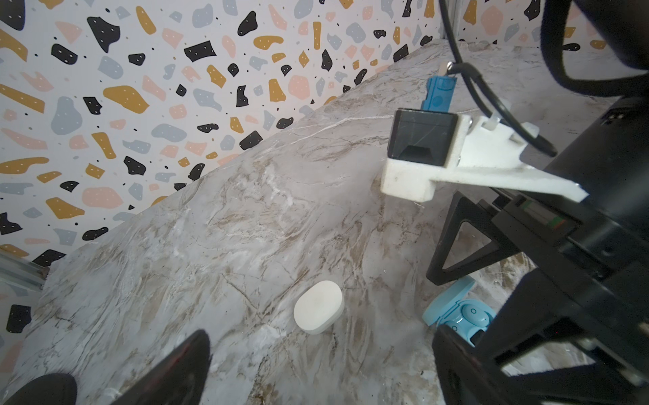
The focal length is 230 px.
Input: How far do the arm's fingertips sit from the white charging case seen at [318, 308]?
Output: About 16.0 cm.
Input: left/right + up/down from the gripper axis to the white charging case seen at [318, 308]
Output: 0.2 cm to the left; 11.3 cm down.
